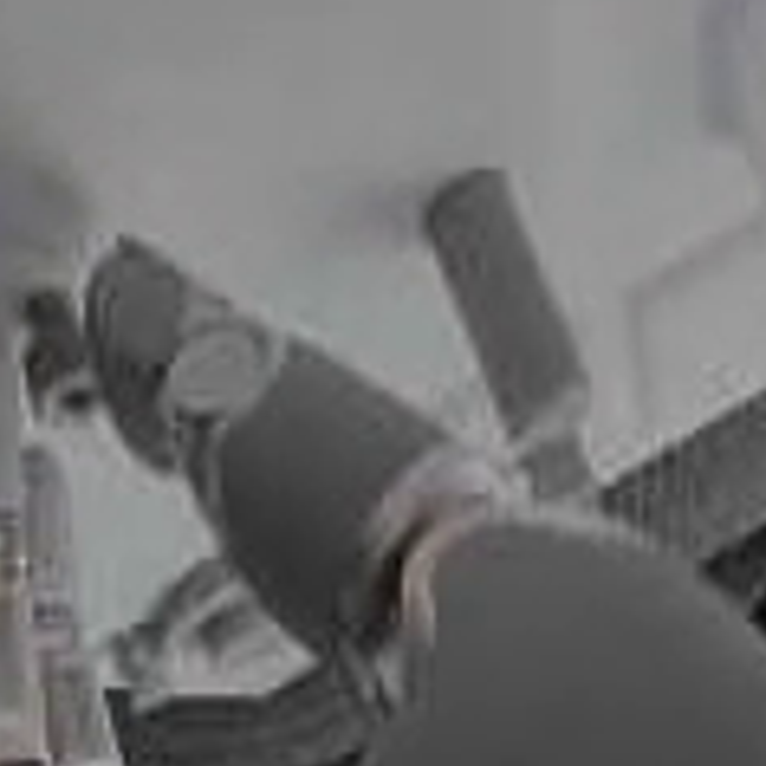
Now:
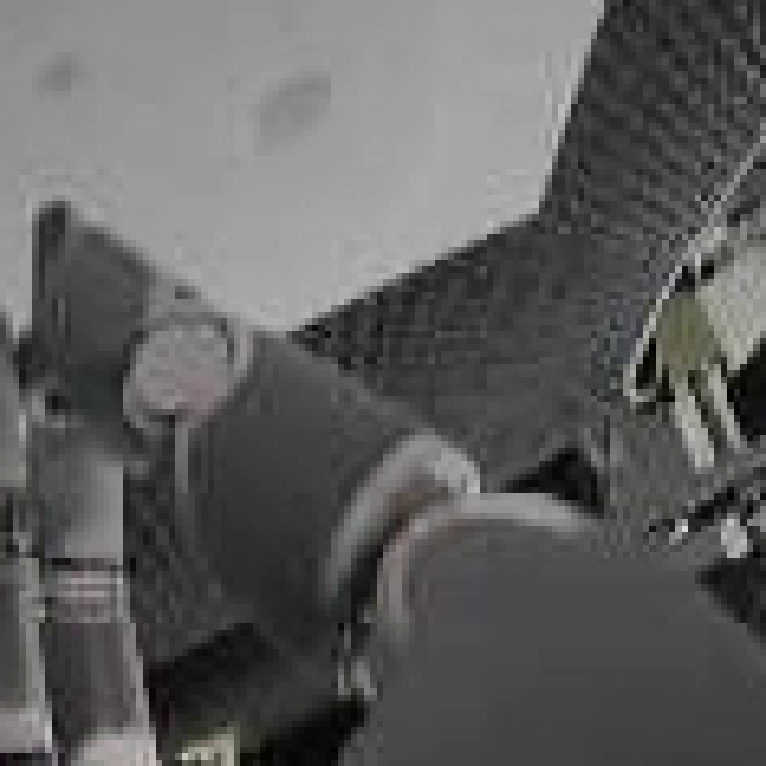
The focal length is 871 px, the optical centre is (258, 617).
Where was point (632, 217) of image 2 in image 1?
out of view
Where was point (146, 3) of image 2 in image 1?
out of view
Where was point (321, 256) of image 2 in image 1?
out of view
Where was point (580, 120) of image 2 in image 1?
out of view
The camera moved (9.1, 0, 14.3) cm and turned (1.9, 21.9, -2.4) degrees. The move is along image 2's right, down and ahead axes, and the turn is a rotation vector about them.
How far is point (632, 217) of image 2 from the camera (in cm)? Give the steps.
Match in image 1: out of view, so can't triangulate
Estimated depth ~ 30.2 cm
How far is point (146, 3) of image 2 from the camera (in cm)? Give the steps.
Match in image 1: out of view, so can't triangulate
Estimated depth ~ 12.4 cm
